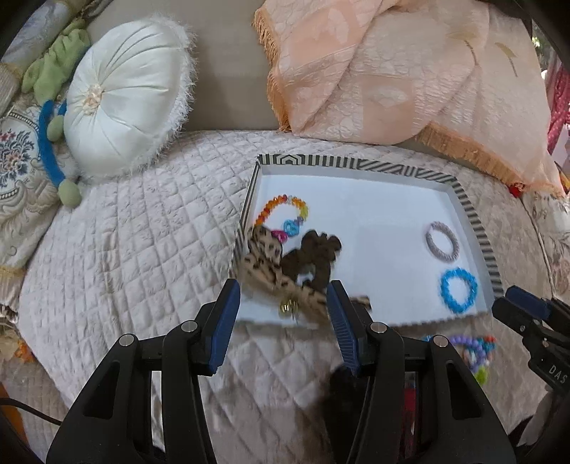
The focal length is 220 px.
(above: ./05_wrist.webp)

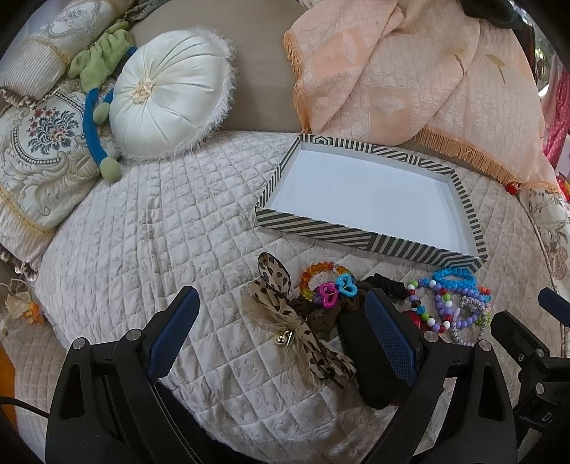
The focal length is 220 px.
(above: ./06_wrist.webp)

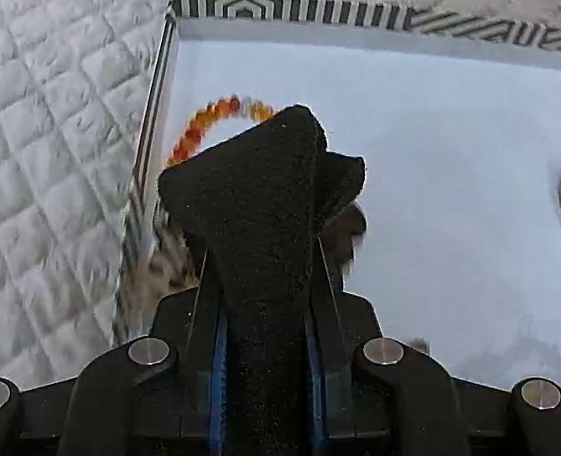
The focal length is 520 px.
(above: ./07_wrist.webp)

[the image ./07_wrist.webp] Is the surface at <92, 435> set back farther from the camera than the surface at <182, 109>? no
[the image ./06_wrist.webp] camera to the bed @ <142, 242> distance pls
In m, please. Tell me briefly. Somewhere near 0.286 m.
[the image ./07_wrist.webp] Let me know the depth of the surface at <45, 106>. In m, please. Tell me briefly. Roughly 0.285 m.
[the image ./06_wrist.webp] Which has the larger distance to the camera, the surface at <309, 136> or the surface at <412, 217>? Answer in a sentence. That would be the surface at <309, 136>.
